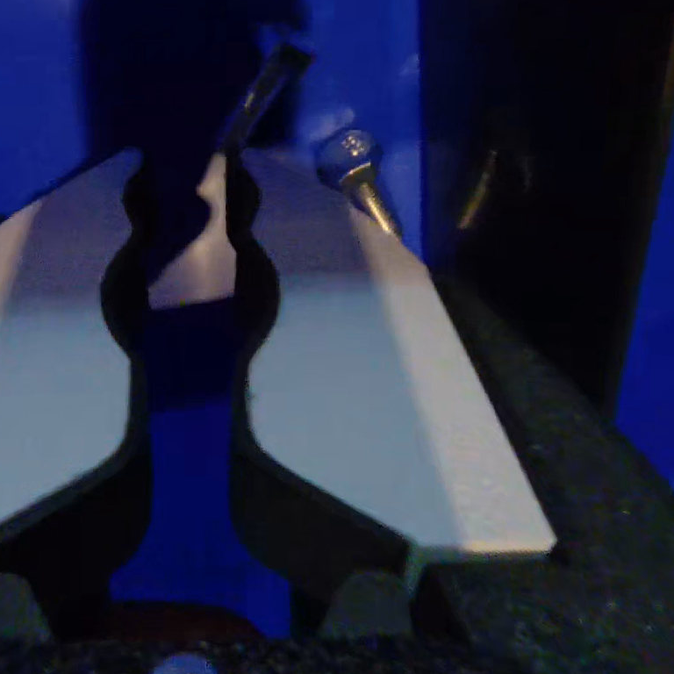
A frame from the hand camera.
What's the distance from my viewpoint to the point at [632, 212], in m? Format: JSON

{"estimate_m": 0.096}

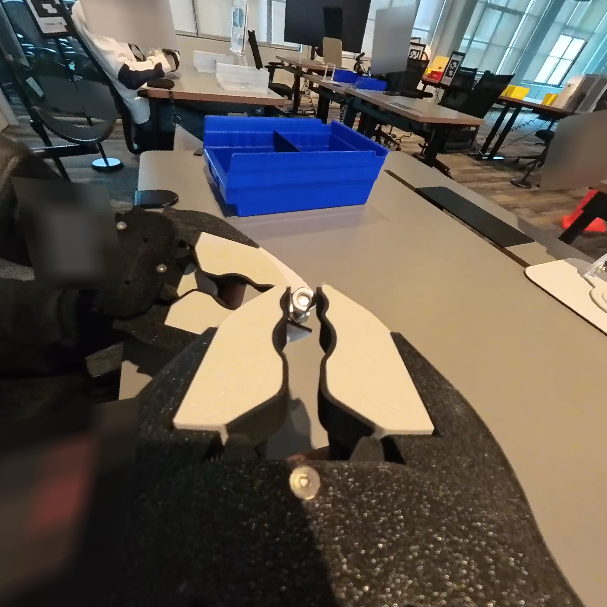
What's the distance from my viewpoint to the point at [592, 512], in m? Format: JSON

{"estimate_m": 0.194}

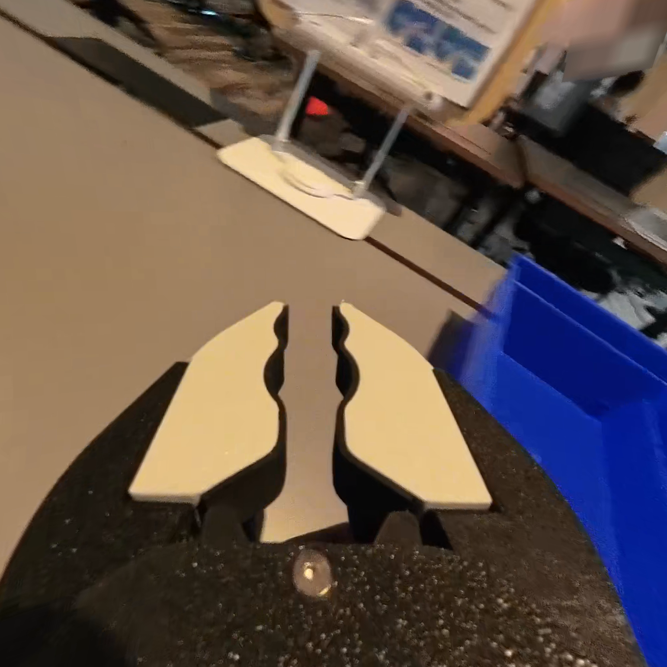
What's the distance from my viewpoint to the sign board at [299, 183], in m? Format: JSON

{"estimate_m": 0.486}

